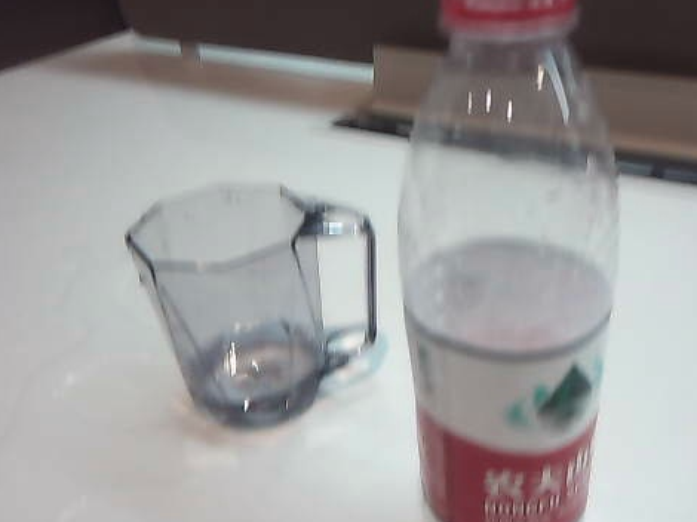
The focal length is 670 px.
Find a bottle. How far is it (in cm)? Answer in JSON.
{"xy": [510, 190], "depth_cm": 16.5}
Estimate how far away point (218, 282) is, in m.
0.278
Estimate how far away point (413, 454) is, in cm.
32.2
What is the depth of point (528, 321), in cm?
17.9
